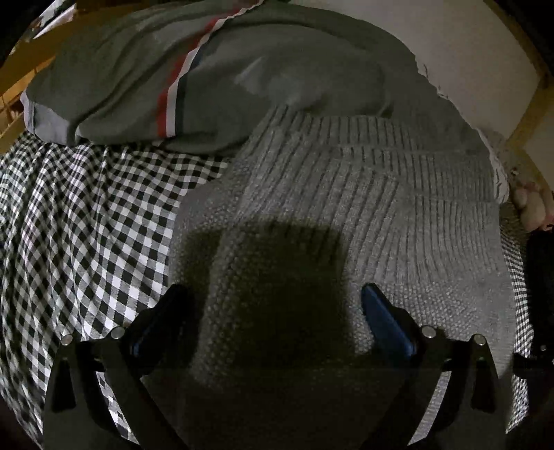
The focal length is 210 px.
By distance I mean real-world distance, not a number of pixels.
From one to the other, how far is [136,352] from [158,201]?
0.17 meters

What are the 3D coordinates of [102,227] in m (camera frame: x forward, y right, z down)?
(0.168, -0.177, -0.002)

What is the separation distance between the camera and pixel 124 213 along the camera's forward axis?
0.593 feet

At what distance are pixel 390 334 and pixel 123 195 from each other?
0.861 ft

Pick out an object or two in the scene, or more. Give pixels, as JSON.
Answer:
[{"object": "grey knitted sweater", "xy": [346, 194]}, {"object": "pale wall", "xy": [467, 52]}, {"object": "black-and-white checked bedcover", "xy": [76, 215]}]

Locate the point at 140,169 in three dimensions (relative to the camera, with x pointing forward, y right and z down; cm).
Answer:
(21.9, -16.4, -7.6)

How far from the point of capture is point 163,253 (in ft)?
0.55

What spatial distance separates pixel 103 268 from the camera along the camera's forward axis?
0.494ft

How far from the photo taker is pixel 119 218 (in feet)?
0.58

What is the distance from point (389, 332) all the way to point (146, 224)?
0.687 ft

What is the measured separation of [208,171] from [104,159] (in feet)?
0.54

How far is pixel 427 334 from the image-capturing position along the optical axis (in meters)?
0.06

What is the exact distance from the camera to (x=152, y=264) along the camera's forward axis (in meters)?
0.16

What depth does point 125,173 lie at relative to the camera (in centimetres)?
21.0

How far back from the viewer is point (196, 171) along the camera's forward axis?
0.23 metres
